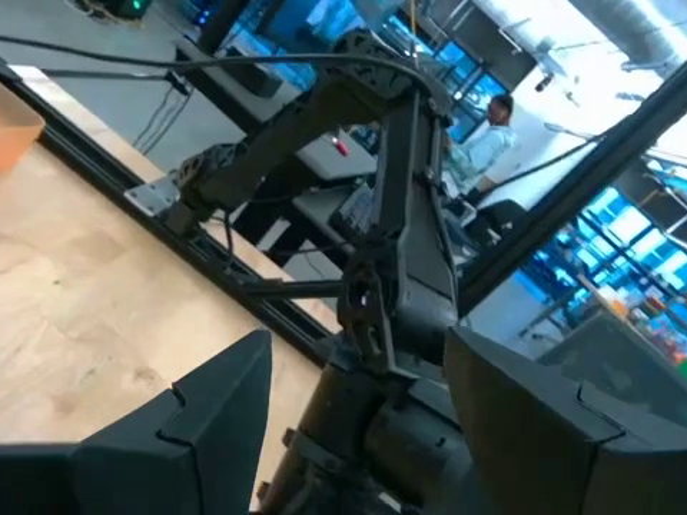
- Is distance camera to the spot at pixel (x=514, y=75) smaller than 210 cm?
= Nope
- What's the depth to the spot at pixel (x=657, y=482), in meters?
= 0.050
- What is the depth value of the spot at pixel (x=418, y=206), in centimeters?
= 33.2
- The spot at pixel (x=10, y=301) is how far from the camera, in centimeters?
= 40.4
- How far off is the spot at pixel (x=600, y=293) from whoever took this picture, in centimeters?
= 473.4
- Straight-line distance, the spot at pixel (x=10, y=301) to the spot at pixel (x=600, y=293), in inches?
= 204.3
